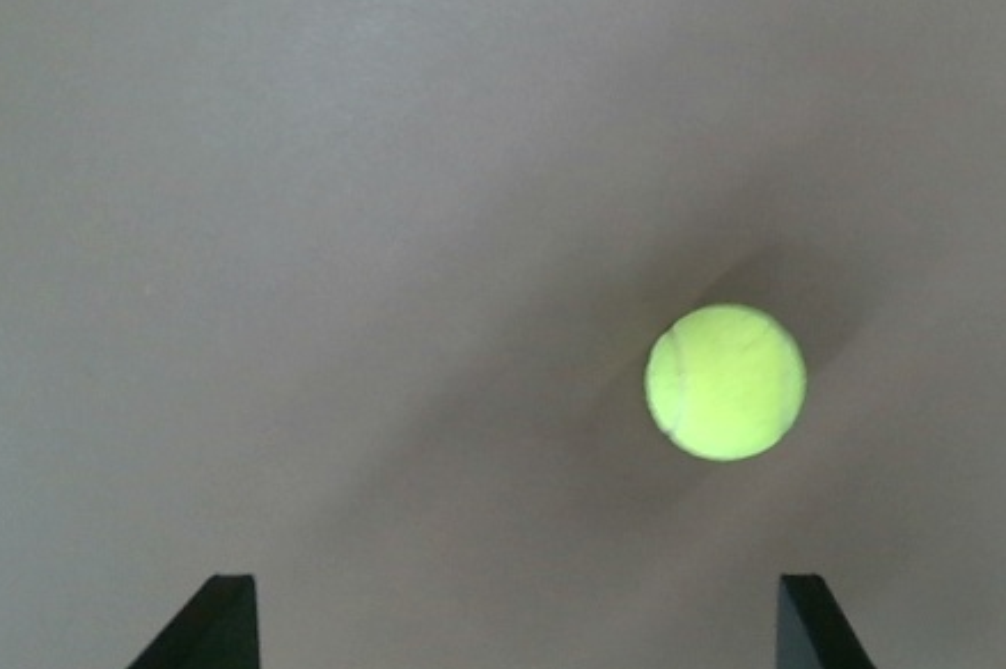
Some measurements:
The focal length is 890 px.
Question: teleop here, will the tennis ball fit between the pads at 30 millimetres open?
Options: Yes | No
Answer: No

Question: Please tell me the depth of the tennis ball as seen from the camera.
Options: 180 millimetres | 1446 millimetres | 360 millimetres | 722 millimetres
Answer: 360 millimetres

